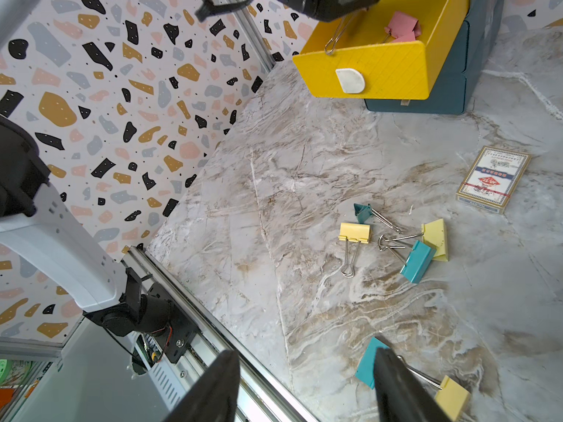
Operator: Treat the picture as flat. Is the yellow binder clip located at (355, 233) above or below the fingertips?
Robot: above
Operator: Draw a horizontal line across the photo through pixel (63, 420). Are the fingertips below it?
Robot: no
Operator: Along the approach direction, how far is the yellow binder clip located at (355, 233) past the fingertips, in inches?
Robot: 11.4 inches
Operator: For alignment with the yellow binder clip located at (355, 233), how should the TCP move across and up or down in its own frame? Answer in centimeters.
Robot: 7.5 centimeters right; 11.0 centimeters down
